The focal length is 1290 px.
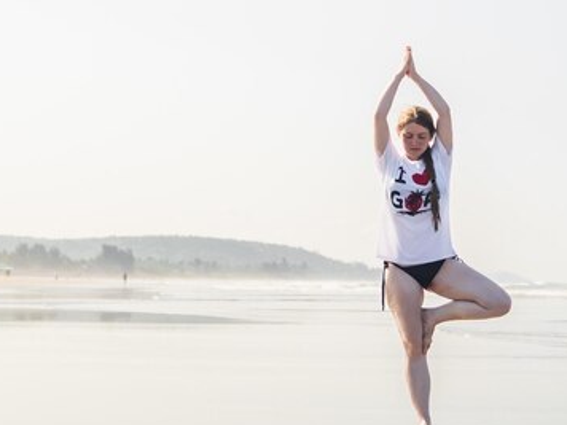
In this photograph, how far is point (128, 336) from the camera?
1427 centimetres

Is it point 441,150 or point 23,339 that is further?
point 23,339

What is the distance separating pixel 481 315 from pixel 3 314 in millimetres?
14403

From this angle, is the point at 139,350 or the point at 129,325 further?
the point at 129,325

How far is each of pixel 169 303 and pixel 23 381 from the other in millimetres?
21004

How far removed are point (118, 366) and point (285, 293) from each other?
121 feet

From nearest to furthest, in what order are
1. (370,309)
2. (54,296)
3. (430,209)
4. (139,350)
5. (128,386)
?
(430,209)
(128,386)
(139,350)
(370,309)
(54,296)

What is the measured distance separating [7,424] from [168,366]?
12.1 ft

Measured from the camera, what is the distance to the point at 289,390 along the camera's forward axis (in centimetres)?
831

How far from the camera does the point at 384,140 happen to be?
6.54 m

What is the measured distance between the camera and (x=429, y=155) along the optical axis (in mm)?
6487

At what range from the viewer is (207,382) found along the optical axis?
879 centimetres

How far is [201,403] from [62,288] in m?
42.8

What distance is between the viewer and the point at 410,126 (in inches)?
256

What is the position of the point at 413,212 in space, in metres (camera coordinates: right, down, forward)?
(0.65, 0.00, 6.48)

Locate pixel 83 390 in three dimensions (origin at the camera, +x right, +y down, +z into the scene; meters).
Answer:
(-1.26, 1.12, 8.13)

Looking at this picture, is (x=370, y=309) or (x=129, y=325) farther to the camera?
(x=370, y=309)

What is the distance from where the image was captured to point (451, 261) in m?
6.58

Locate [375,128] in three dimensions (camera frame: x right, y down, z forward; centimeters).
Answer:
(47, -43, 656)

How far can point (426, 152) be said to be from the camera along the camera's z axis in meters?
6.50

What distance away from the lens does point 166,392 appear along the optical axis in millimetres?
8133

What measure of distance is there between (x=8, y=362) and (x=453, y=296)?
4770 mm

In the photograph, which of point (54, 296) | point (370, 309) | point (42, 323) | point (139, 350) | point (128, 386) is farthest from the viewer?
point (54, 296)
